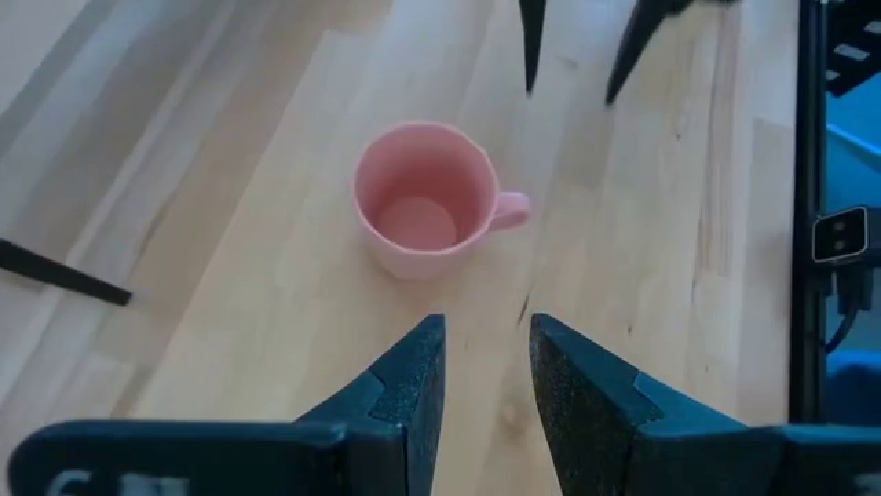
[INFO] the pink mug camera depth: 35.9 cm
[INFO] the pink mug left/right from fingers: 2.0 cm left
